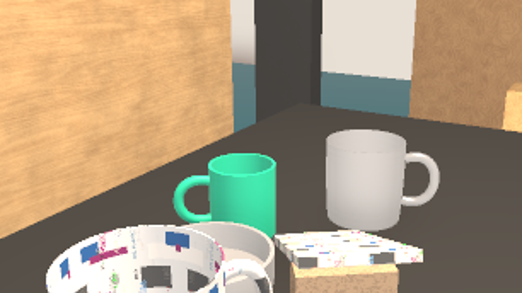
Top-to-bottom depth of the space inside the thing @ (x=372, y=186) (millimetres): 83 mm
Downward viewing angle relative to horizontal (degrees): 18 degrees
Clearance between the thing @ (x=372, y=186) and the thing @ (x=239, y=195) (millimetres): 60 mm
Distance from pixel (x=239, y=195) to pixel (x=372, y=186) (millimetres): 138 mm
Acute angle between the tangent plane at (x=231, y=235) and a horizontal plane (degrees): 89 degrees
